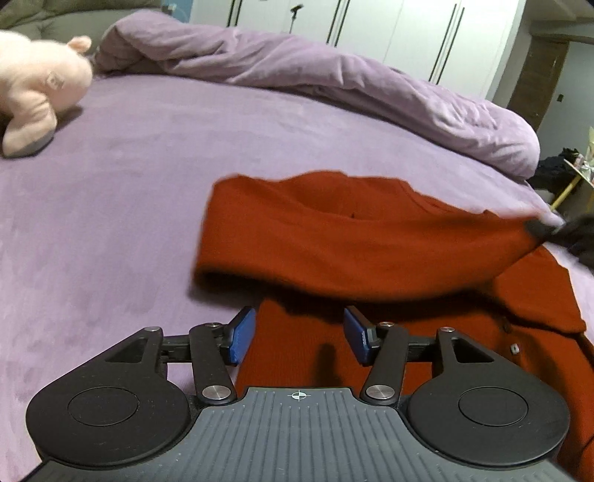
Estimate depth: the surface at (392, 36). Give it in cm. 145.1 cm.
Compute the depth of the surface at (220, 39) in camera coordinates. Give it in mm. 649 mm.
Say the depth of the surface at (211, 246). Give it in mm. 191 mm.
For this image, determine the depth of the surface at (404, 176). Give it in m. 0.425 m.
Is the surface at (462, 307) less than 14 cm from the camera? Nope.
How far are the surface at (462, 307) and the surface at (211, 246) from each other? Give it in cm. 22.0 cm.
